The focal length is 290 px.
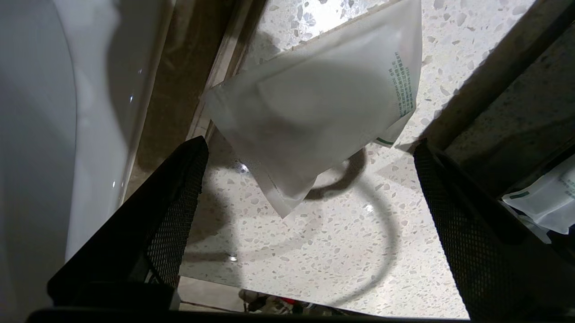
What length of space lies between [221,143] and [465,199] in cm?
10.6

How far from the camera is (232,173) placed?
0.514 ft

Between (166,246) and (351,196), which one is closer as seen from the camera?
(166,246)

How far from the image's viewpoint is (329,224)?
18.5 cm

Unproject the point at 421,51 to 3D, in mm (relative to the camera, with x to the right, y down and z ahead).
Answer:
(57, -48, 123)

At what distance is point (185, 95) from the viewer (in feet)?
1.275

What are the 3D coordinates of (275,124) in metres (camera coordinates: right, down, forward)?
(-0.005, -0.018, 0.126)

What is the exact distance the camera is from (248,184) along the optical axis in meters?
0.162

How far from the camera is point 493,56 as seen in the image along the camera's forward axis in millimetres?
129

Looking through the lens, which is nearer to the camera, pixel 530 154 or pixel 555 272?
pixel 555 272

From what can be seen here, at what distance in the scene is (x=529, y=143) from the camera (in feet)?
0.508

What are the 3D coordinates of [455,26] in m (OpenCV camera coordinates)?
(0.070, -0.058, 0.121)

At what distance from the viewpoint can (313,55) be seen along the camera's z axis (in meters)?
0.118

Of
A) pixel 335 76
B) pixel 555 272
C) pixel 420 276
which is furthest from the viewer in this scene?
pixel 420 276

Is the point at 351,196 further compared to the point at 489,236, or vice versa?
the point at 351,196

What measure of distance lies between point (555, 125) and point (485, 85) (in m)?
0.048

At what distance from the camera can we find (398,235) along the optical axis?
0.196m

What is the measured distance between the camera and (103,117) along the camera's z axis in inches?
14.72

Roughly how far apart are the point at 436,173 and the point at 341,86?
49 mm

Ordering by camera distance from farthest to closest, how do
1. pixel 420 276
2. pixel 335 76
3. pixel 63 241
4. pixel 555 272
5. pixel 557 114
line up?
pixel 63 241
pixel 420 276
pixel 557 114
pixel 335 76
pixel 555 272

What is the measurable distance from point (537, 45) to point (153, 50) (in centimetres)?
35.1

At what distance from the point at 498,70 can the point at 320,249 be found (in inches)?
5.57

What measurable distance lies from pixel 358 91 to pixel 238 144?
0.056 meters
